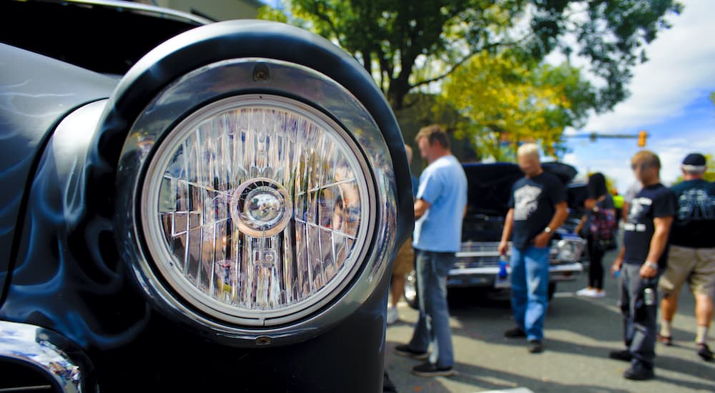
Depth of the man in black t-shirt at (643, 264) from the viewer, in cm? The camera is 405.9 centimeters from the man in black t-shirt at (643, 264).
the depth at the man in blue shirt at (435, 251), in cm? Close to 390.6 centimeters.
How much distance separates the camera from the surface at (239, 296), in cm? 127.8 centimeters from the camera.
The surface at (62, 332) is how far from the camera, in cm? Somewhere near 124.5 centimeters.
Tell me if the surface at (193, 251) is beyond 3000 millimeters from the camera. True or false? false
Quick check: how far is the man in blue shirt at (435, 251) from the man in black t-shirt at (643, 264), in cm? It comes to 154.2 centimeters.
